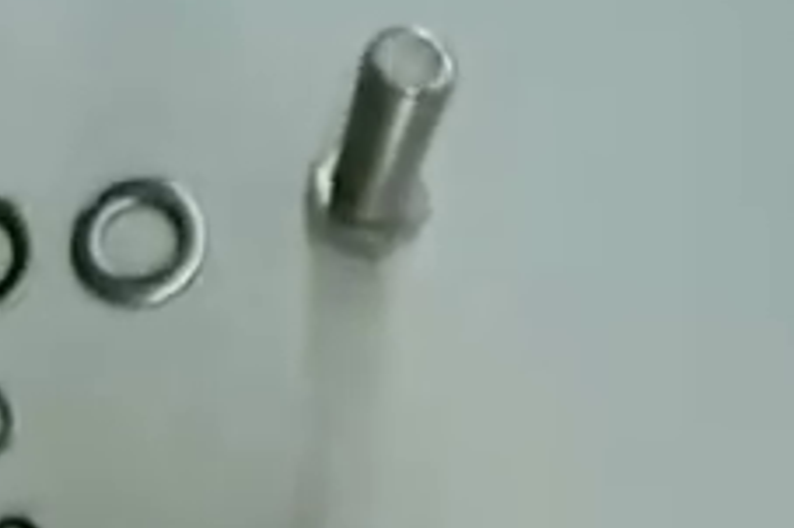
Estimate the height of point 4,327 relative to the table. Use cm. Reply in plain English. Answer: Its height is 0.0 centimeters.
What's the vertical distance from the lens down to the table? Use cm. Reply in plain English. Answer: It's 17.8 centimeters up.
